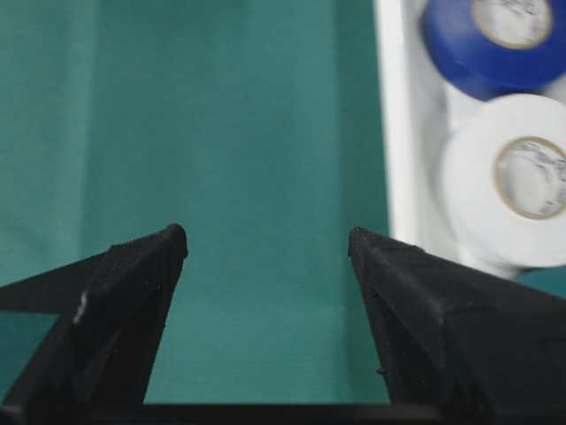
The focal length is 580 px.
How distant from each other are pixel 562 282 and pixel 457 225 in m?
0.05

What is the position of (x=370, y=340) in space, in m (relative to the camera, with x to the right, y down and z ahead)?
(0.039, 0.052, 0.249)

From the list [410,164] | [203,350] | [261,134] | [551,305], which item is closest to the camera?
[551,305]

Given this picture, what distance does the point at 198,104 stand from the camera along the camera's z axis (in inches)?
10.45

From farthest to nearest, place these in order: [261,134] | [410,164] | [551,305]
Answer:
1. [261,134]
2. [410,164]
3. [551,305]

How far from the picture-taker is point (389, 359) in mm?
124

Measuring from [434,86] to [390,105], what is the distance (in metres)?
0.06

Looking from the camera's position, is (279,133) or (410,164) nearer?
(410,164)

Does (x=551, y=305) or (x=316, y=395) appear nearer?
(x=551, y=305)

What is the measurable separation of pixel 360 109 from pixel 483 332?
19.9 cm

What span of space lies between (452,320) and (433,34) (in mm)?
207

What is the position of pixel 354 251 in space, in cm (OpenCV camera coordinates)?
(2.0, 0.8, 15.1)

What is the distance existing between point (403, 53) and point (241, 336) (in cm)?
13.5

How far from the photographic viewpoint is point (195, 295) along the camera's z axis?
0.25m

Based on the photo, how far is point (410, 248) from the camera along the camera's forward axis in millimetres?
129

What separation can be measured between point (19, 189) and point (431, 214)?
0.18 m

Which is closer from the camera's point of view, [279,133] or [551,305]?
[551,305]

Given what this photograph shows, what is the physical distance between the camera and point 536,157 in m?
0.26

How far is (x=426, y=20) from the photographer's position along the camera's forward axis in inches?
10.57

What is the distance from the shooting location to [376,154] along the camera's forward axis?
0.27m

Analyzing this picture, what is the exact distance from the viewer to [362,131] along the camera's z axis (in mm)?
268

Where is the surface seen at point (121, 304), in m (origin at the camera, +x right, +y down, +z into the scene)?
(-0.029, 0.015, 0.106)

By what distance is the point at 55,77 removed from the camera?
0.26m
